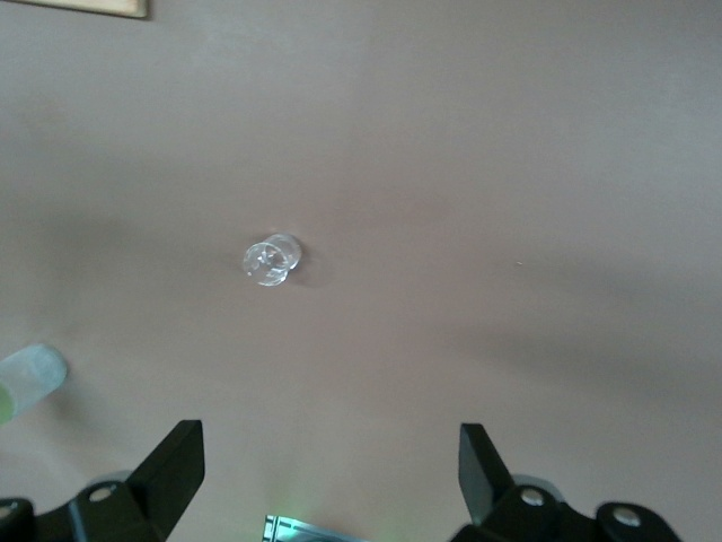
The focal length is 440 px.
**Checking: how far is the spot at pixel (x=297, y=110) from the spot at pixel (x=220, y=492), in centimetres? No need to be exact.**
About 56 centimetres.

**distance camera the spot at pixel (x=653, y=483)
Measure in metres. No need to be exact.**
About 0.54 metres.

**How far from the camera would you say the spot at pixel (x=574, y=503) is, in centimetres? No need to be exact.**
About 57 centimetres.

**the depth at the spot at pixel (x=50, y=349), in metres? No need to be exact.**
About 0.61 metres.

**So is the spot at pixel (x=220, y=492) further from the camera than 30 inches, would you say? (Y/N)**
N.

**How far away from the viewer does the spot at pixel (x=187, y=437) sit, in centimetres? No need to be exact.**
About 13 centimetres.

